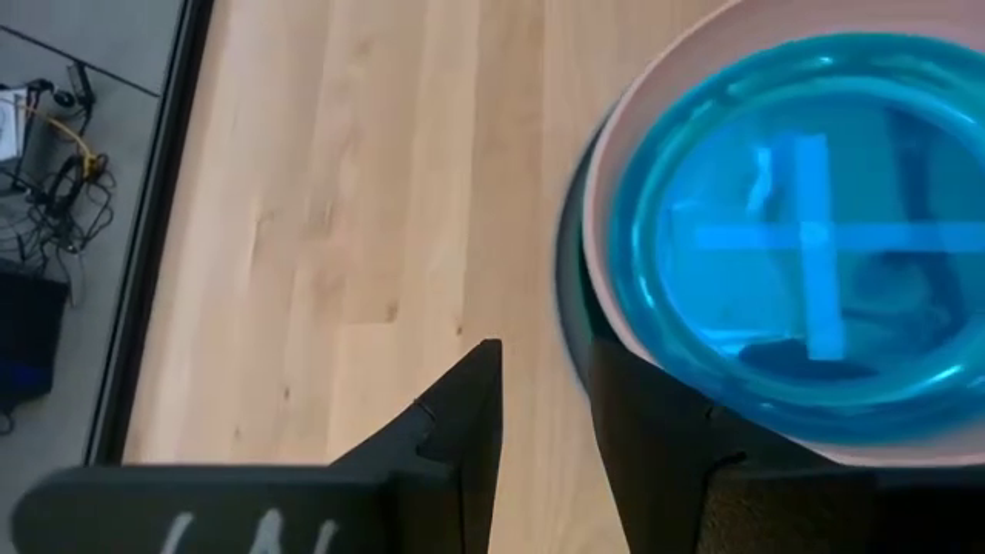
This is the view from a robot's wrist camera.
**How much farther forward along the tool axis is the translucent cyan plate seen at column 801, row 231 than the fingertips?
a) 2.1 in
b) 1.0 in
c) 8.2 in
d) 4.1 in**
d

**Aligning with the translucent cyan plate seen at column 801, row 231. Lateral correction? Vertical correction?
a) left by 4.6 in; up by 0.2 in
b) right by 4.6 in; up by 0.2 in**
b

